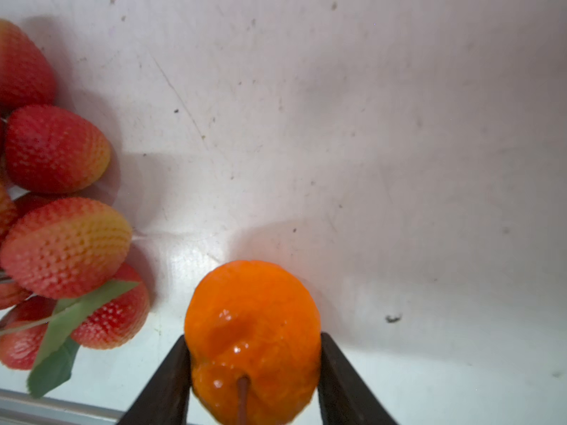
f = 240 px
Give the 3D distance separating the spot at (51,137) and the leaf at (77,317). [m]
Close to 0.071 m.

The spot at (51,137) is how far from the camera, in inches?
3.4 in from the camera.

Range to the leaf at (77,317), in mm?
Around 87 mm.

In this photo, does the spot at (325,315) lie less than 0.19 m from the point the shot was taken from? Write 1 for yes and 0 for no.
1

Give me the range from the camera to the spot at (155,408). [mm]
The camera is 58 mm from the spot at (155,408).

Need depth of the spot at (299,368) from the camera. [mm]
79 mm from the camera.

